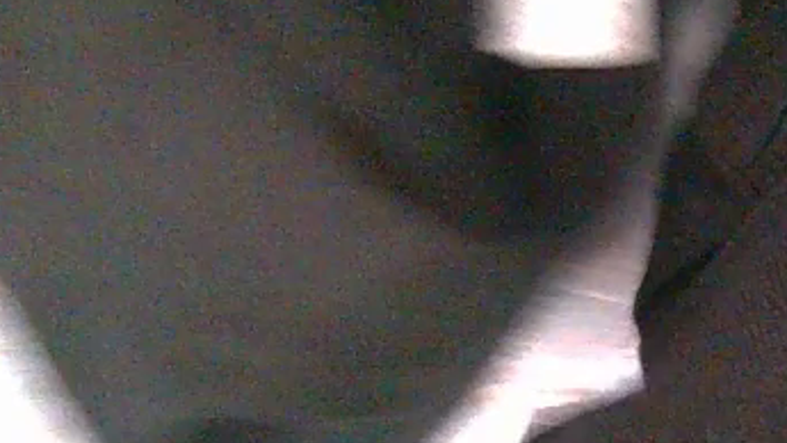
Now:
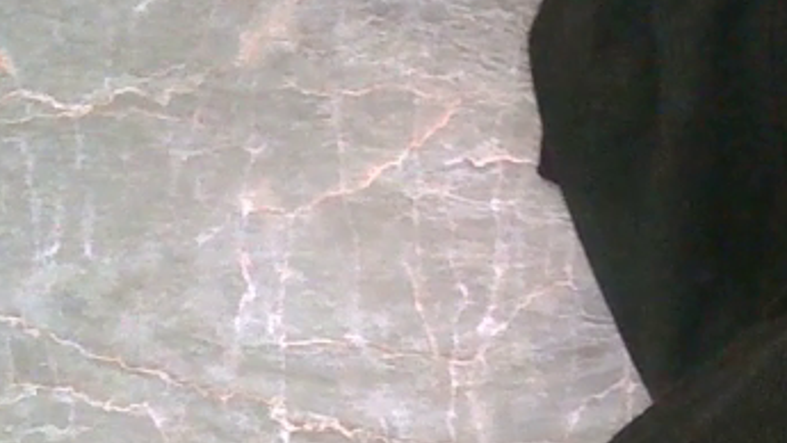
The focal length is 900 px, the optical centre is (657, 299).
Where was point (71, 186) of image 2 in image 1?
out of view
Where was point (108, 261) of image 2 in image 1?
out of view
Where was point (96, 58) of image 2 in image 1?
out of view
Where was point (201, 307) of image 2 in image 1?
out of view
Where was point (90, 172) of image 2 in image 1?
out of view
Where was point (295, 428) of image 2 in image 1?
out of view
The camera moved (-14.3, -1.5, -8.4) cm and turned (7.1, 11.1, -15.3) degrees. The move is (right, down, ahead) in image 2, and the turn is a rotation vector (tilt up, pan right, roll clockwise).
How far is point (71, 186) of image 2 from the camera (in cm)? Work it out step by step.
Same point in image 1: out of view, so can't triangulate
Estimated depth ≈ 22.9 cm
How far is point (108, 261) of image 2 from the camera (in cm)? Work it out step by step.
Same point in image 1: out of view, so can't triangulate
Estimated depth ≈ 22.9 cm
